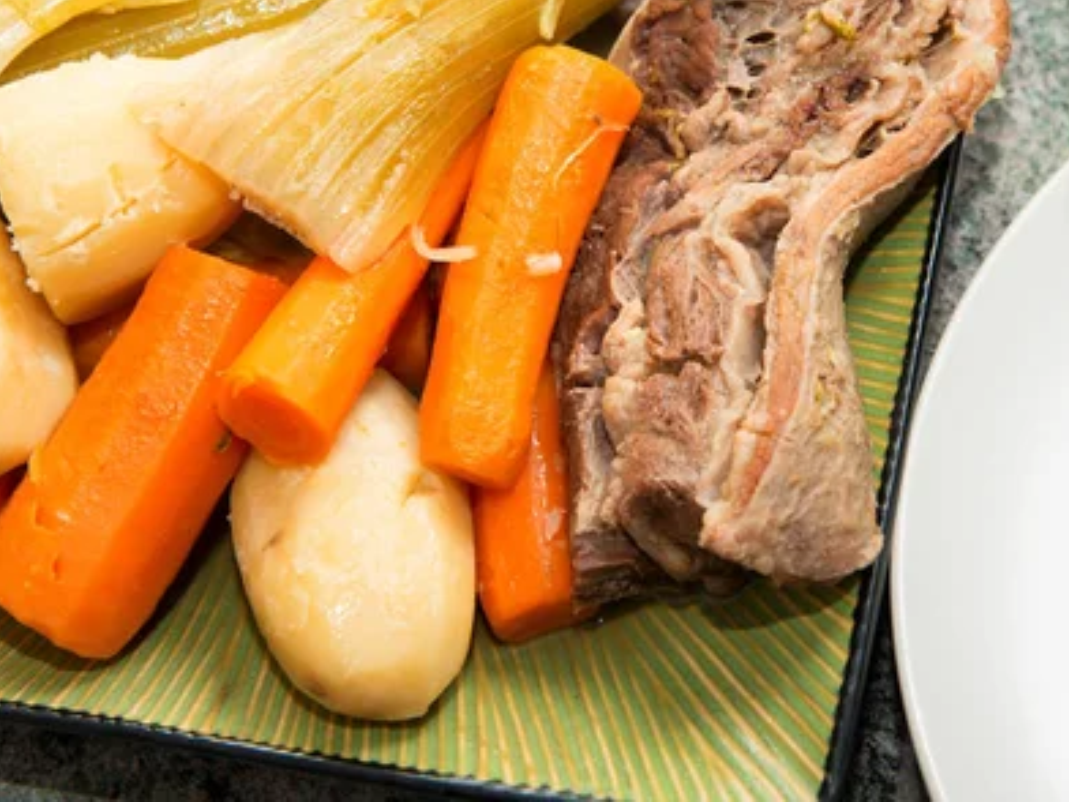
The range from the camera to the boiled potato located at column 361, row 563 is 488mm.
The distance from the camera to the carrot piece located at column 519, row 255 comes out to 513mm.
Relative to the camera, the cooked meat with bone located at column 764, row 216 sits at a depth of 494mm.
